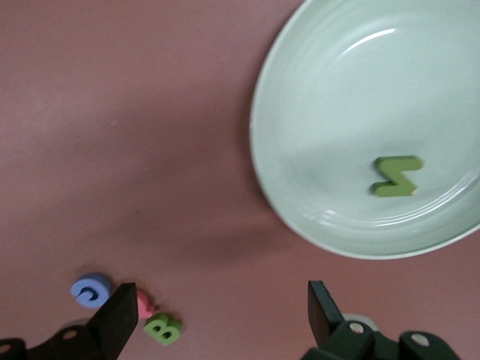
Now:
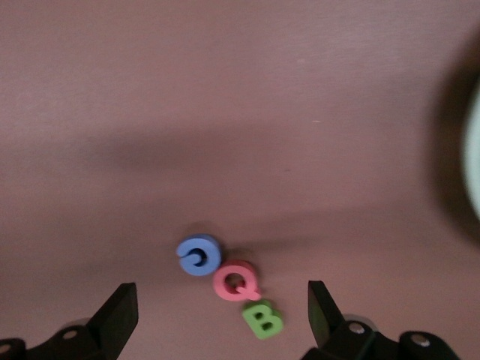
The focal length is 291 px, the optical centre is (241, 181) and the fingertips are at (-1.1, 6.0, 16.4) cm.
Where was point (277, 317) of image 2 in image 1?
[173, 327]
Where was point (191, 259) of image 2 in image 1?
[85, 296]
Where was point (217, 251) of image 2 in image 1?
[104, 286]
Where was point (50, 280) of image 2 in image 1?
out of view
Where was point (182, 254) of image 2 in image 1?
[77, 294]
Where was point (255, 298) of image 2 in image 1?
[149, 316]
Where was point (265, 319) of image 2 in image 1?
[162, 330]
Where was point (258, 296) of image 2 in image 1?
[151, 314]
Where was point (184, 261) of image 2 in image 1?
[79, 298]
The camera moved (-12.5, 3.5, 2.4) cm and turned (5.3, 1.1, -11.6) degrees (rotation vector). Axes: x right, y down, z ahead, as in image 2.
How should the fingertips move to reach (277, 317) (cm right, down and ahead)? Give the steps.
Same point in image 1: (173, 327)
Lens distortion: small
Without the rotation = (173, 327) rotated by (-5.3, -1.1, 11.6) degrees = (131, 345)
Disparity in x = 131 − 277 = -146 px
Pixels from centre = 131 − 241 = -110 px
Depth = (focal length × move right − pixels from centre × move ahead) ÷ disparity = (291 × (-12.5) − (-110) × 2.4) ÷ (-146) = (-3637.5 − (-264)) ÷ (-146) = -3373.5 ÷ (-146) = 23.1 cm
Right of the camera ≈ 2.9 cm
Down from the camera ≈ 11.0 cm
Offset = (right, down, depth) − fingertips = (2.9, 11.0, 23.1) − (-1.1, 6.0, 16.4) = (4.0, 5.0, 6.7) cm
If I closed now, would that point be between the fingertips? no
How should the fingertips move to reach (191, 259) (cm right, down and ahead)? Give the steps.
Same point in image 1: (85, 296)
Lens distortion: small
Without the rotation = (85, 296) rotated by (-5.3, -1.1, 11.6) degrees = (48, 293)
Disparity in x = 48 − 191 = -143 px
Pixels from centre = 48 − 241 = -193 px
Depth = (focal length × move right − pixels from centre × move ahead) ÷ disparity = (291 × (-12.5) − (-193) × 2.4) ÷ (-143) = (-3637.5 − (-463.2)) ÷ (-143) = -3174.3 ÷ (-143) = 22.2 cm
Right of the camera = (x − centre x) × depth ÷ focal length = (191 − 241) × 22.2 ÷ 291 = -3.8 cm
Down from the camera = (y − centre y) × depth ÷ focal length = (259 − 181) × 22.2 ÷ 291 = 6.0 cm
Offset = (right, down, depth) − fingertips = (-3.8, 6.0, 22.2) − (-1.1, 6.0, 16.4) = (-2.7, 0.0, 5.8) cm
If I closed now, would that point be between the fingertips? no
